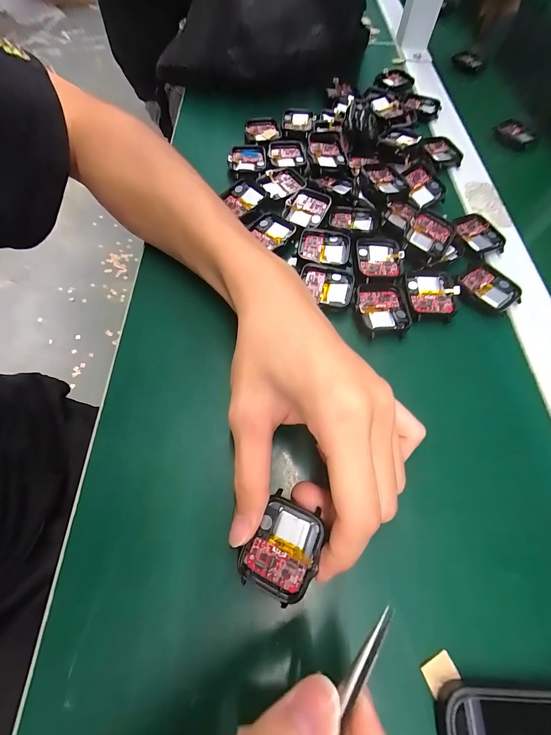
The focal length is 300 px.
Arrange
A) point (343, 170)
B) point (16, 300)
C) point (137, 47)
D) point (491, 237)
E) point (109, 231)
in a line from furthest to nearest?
point (109, 231)
point (16, 300)
point (137, 47)
point (343, 170)
point (491, 237)

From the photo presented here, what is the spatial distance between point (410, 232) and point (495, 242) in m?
0.08

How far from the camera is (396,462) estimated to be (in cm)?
15.4

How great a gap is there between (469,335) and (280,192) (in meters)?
0.21

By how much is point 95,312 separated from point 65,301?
132 mm

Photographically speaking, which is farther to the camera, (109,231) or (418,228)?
(109,231)

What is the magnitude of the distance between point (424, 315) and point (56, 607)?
0.31m

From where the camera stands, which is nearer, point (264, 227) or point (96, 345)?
point (264, 227)

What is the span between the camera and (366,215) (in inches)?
10.82

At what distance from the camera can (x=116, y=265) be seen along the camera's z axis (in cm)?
124.7

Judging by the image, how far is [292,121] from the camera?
13.63 inches

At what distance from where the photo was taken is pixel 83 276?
122.5 centimetres

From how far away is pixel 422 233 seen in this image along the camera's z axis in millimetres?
251

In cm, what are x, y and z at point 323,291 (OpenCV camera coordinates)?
(3.8, -6.0, 23.7)

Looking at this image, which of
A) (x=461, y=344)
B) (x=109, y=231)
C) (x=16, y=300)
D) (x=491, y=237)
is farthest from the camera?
(x=109, y=231)

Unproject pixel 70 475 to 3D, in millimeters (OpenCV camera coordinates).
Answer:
(-234, 123, 344)

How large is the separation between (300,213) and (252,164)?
8.3 centimetres

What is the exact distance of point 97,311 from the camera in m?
1.13

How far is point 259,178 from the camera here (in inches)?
11.40

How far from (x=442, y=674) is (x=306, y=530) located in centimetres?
8.8

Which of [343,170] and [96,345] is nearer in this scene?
[343,170]

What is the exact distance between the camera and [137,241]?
1.29 metres

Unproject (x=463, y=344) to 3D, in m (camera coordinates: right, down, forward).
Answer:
(0.143, -0.018, 0.231)
